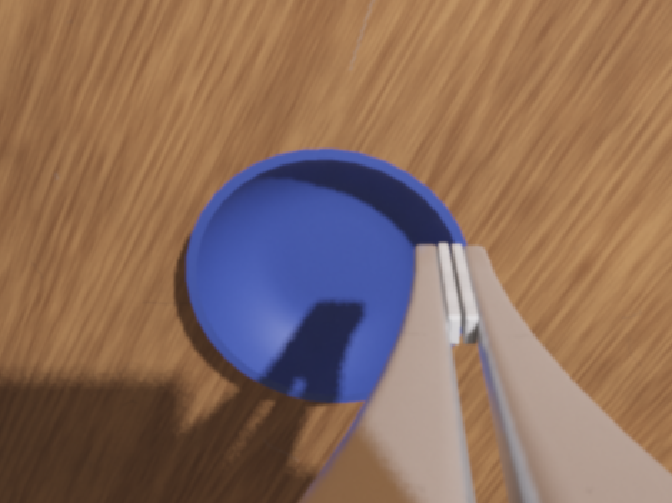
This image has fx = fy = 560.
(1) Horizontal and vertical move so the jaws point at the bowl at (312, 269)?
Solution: left by 1.5 inches, then down by 1.3 inches
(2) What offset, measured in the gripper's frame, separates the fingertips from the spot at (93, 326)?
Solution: left by 4.6 inches, then down by 2.2 inches, then forward by 2.2 inches
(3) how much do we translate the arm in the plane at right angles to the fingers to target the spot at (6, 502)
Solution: left by 6.6 inches, then down by 5.5 inches
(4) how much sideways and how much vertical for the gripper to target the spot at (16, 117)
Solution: left by 5.0 inches, then up by 0.7 inches
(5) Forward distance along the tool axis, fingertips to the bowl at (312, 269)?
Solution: approximately 2.0 inches
